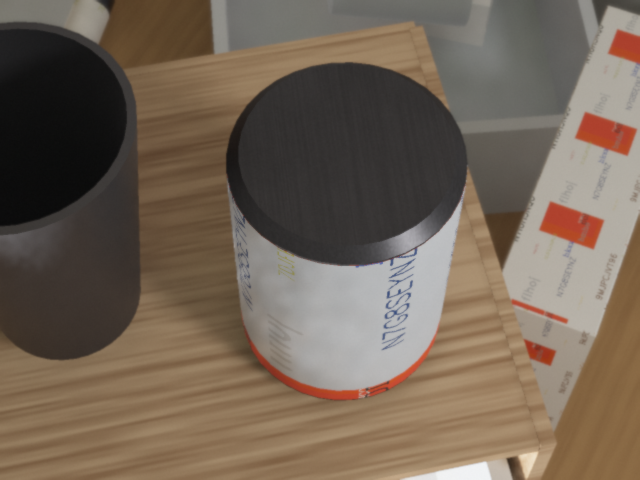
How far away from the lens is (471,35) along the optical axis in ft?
3.714

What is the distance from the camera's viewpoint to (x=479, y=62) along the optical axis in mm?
1134

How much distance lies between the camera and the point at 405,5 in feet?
3.388

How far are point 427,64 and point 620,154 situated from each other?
0.209 m

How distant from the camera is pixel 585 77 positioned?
738 mm

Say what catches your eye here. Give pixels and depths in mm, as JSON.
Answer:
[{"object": "can", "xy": [344, 225], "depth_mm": 377}]

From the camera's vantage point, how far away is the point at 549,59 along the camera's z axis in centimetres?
112.8

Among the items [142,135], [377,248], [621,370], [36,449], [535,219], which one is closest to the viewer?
[377,248]

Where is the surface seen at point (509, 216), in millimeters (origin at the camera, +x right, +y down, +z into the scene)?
(156, -19, 1058)

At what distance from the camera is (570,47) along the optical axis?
1.053 meters

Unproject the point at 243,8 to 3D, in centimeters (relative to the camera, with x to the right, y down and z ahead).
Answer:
(-6.9, -20.9, 116.3)

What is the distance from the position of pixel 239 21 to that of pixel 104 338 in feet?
2.374

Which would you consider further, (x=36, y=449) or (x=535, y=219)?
(x=535, y=219)

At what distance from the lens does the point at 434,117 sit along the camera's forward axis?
396 mm

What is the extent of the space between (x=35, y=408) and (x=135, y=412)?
0.119ft

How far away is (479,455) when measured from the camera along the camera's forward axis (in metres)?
0.458

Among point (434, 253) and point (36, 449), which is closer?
point (434, 253)

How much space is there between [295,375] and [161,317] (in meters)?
0.062
